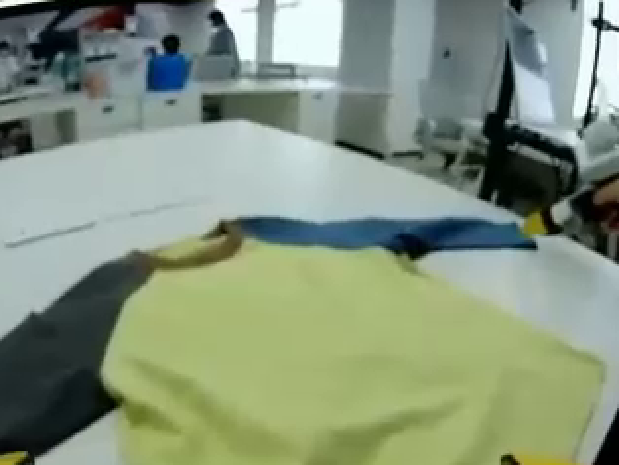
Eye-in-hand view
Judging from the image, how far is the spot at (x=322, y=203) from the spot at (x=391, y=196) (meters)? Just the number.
0.137
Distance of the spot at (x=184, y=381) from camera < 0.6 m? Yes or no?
Yes.
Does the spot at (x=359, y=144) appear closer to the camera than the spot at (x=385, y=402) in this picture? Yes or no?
No.
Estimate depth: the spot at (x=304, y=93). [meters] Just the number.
3.086
